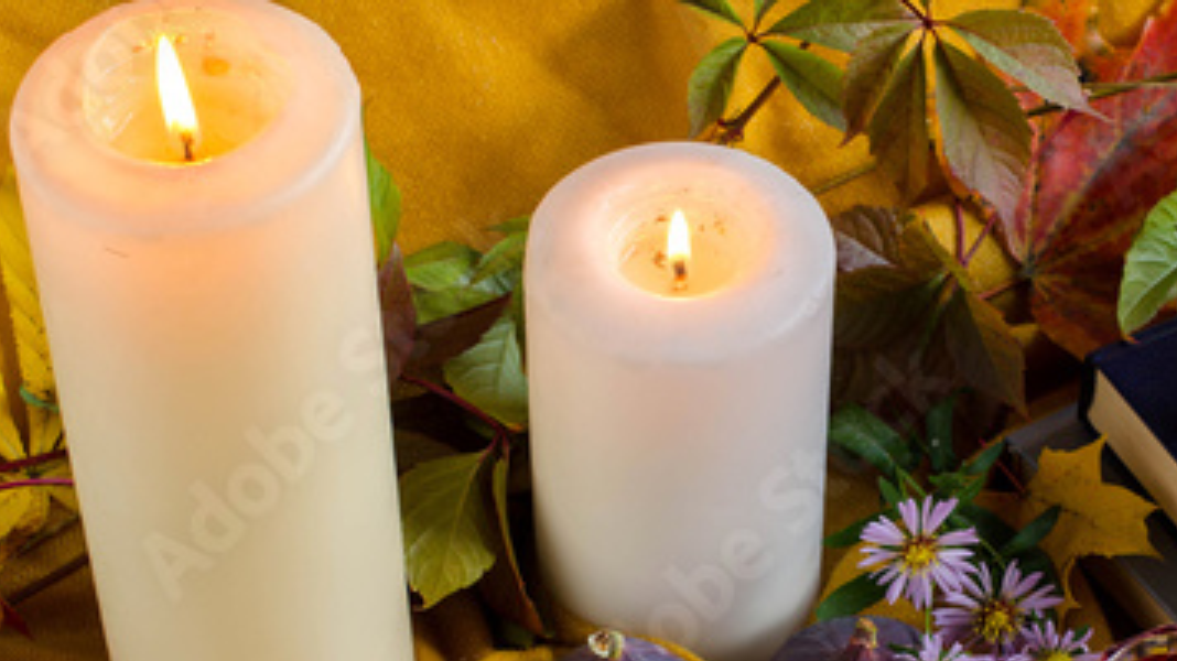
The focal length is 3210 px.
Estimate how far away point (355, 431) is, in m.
0.722
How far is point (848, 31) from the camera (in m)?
0.807
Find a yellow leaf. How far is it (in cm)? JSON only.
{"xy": [24, 315], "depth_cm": 81.4}
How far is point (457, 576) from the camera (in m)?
0.798
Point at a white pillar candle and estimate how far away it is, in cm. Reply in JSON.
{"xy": [679, 394], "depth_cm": 74.7}
